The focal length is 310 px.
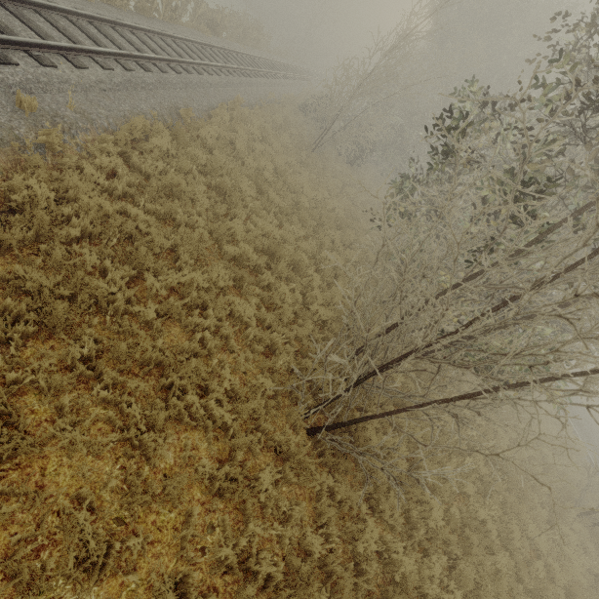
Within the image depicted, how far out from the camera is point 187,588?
3.61 meters

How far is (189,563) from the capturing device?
12.7 feet

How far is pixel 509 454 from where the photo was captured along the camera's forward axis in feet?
34.7

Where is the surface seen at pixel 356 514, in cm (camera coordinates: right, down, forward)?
(110, 417, 601)

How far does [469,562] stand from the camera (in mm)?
6705

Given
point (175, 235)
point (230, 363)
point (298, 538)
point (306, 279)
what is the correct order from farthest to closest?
point (306, 279) > point (175, 235) > point (230, 363) > point (298, 538)

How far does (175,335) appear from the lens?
5.79m

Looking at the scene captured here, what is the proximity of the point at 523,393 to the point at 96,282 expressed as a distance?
26.1 ft

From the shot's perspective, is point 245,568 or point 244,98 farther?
point 244,98

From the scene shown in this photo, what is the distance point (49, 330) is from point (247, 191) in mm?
7363

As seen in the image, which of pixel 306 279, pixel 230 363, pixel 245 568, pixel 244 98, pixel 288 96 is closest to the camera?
pixel 245 568

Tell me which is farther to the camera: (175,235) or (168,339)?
(175,235)

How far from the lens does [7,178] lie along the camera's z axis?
5.34 metres

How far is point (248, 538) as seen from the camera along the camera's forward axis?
429 centimetres

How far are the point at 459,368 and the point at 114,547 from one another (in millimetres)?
4782

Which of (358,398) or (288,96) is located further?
(288,96)

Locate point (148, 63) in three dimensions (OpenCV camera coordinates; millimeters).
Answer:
(-5146, -8029, 10691)

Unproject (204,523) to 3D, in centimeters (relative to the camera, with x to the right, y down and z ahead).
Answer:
(-133, 313, 431)

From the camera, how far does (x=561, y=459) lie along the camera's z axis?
14.1 metres

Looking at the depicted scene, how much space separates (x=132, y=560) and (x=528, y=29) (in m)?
34.1

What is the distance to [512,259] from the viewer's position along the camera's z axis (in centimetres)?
567

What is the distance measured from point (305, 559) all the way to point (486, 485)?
23.7 feet

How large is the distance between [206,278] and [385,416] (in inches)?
183
